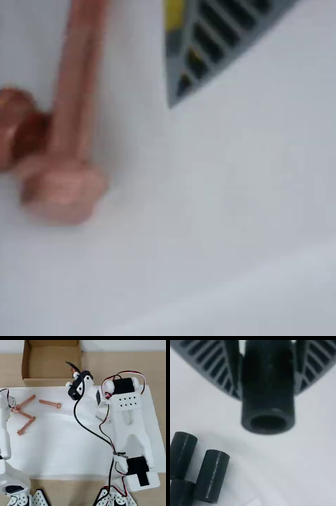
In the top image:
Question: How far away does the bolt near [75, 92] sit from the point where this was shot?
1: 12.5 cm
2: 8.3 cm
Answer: 1: 12.5 cm

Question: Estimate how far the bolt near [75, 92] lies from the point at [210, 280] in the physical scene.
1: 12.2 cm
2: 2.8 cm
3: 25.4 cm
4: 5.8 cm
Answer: 1: 12.2 cm

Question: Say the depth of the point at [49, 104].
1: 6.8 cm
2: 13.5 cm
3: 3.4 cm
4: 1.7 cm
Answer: 2: 13.5 cm

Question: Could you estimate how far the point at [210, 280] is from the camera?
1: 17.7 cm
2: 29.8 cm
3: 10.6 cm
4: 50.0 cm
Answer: 1: 17.7 cm

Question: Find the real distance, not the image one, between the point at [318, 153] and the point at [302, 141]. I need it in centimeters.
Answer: 1.1 cm.

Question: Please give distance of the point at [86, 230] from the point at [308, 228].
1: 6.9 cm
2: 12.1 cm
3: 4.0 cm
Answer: 2: 12.1 cm

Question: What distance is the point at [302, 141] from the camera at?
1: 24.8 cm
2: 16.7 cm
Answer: 2: 16.7 cm

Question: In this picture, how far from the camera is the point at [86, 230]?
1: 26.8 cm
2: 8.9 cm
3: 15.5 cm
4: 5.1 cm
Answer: 3: 15.5 cm

